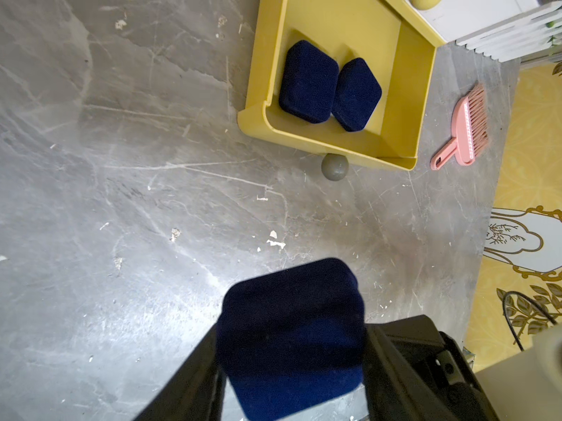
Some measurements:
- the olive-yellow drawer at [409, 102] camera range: 0.275 metres
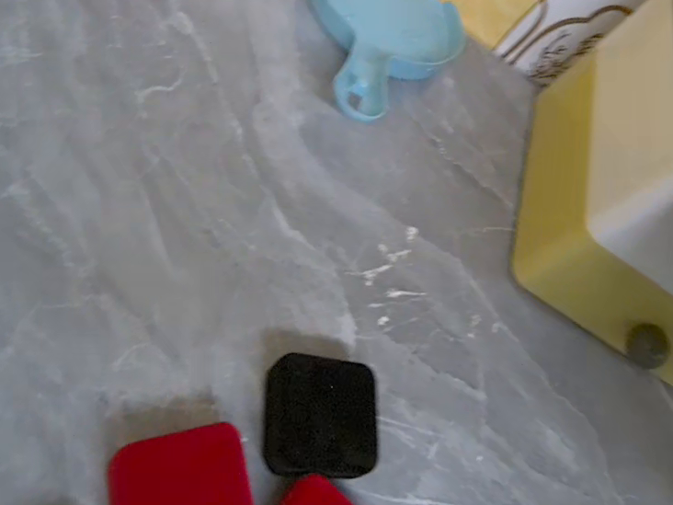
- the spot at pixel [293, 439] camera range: 0.308 metres
